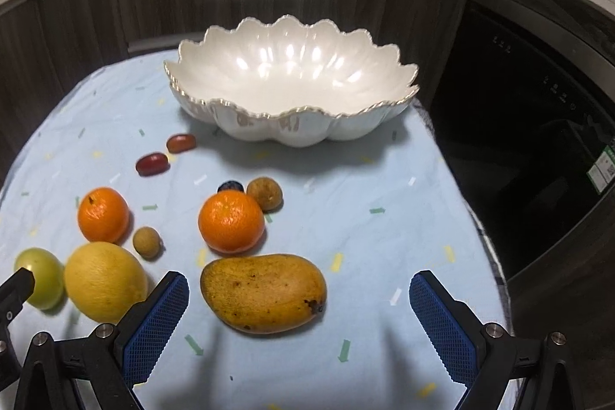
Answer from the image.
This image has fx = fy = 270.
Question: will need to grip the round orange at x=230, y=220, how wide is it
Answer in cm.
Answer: roughly 4.5 cm

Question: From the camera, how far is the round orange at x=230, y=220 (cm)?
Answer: roughly 17.1 cm

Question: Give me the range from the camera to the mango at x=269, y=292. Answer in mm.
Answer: roughly 138 mm

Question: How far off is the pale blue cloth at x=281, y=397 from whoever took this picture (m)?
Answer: roughly 0.126 m

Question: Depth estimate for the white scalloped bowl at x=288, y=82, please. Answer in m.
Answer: roughly 0.344 m

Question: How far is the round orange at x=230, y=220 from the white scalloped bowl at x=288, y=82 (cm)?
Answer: roughly 24.5 cm

